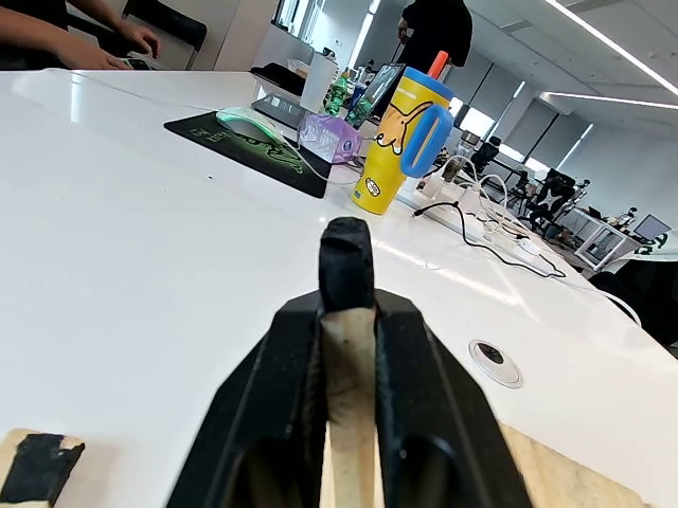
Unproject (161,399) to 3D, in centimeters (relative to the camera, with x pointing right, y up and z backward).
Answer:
(-9.1, -6.1, -16.0)

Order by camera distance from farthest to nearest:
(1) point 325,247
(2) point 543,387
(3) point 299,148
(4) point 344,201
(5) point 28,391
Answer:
(3) point 299,148 > (4) point 344,201 > (2) point 543,387 > (5) point 28,391 > (1) point 325,247

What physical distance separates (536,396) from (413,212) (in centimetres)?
44.4

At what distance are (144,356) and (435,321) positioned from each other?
0.264 metres

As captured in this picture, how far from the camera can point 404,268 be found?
418 mm

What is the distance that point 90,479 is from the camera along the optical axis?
0.406 ft

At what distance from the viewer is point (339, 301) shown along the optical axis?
0.246 ft

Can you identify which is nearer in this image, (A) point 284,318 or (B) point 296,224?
(A) point 284,318

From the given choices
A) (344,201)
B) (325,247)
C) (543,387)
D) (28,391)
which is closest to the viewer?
(325,247)

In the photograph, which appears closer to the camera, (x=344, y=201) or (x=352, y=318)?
(x=352, y=318)

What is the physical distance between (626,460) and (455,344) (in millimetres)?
177

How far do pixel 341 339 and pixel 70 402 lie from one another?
0.144m

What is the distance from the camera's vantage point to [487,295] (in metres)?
0.464

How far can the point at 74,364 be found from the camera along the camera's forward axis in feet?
0.510

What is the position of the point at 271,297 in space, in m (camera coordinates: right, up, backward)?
(-0.060, -0.017, -0.257)

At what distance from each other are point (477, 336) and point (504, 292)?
18.8 cm

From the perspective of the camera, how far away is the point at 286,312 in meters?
0.077

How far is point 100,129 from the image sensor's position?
1.178 ft

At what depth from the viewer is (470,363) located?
0.988ft

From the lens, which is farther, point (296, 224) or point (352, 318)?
point (296, 224)

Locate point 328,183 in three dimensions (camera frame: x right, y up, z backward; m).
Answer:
(-0.031, 0.170, -0.580)

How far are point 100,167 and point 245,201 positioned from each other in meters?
0.135

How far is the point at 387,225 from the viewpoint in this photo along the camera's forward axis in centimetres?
52.6
